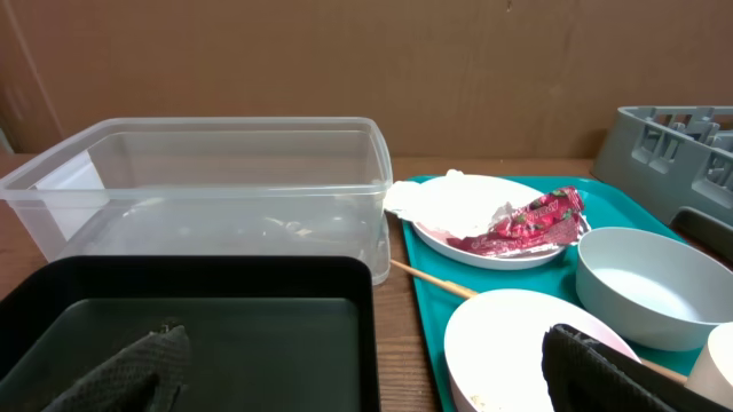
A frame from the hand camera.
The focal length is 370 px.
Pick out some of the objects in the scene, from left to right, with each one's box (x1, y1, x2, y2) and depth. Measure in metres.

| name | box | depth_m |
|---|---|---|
| clear plastic container | [0, 118, 393, 284] | 0.463 |
| black plastic tray | [0, 256, 379, 412] | 0.297 |
| crumpled white napkin | [384, 169, 513, 238] | 0.463 |
| wooden stick | [391, 260, 687, 385] | 0.324 |
| teal tray | [403, 177, 700, 412] | 0.489 |
| white plate | [413, 175, 565, 270] | 0.486 |
| white bowl | [444, 290, 639, 412] | 0.271 |
| red candy wrapper | [447, 187, 584, 256] | 0.367 |
| white bowl | [576, 228, 733, 351] | 0.341 |
| gray plastic basket | [592, 106, 733, 260] | 0.448 |

